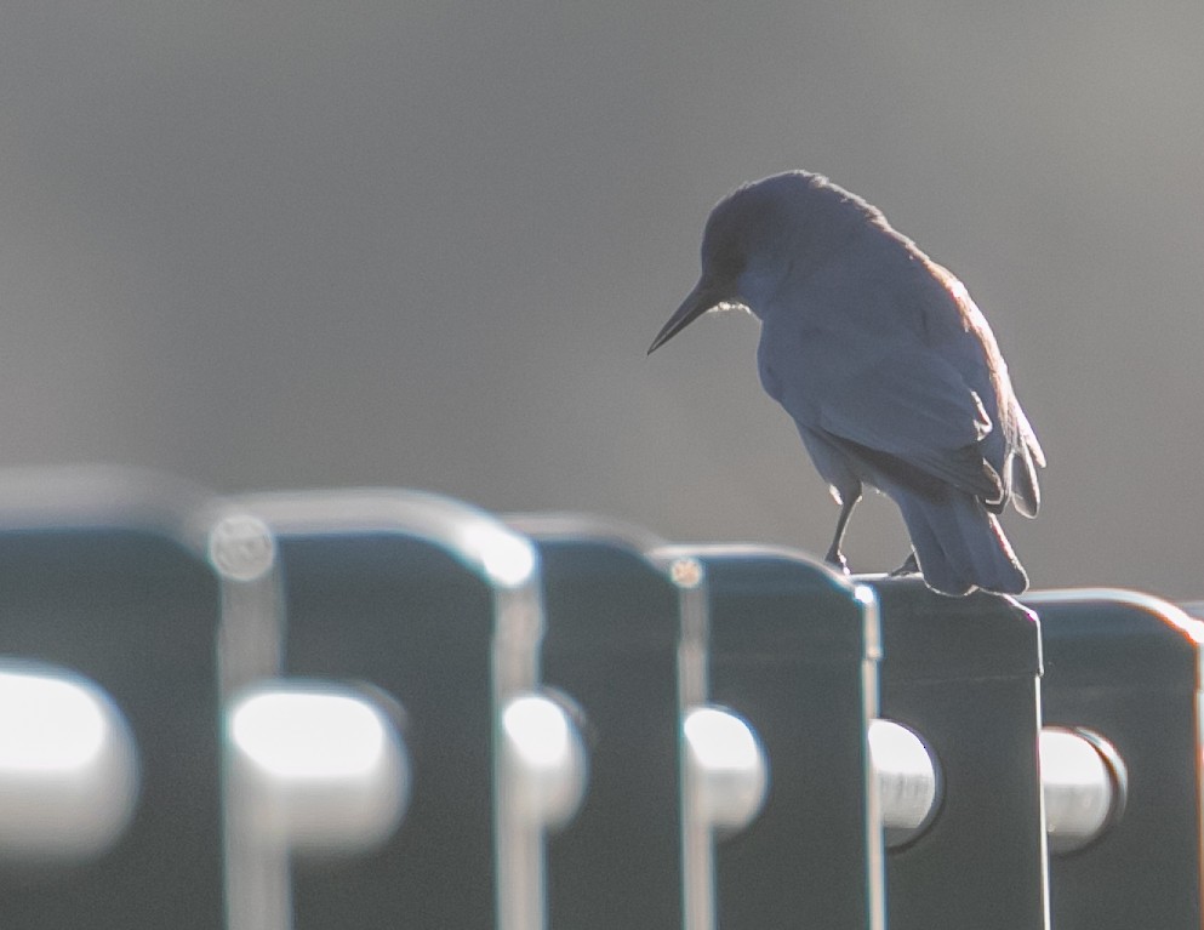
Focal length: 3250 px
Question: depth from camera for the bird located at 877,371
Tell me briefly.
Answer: The depth of the bird located at 877,371 is 103 cm.

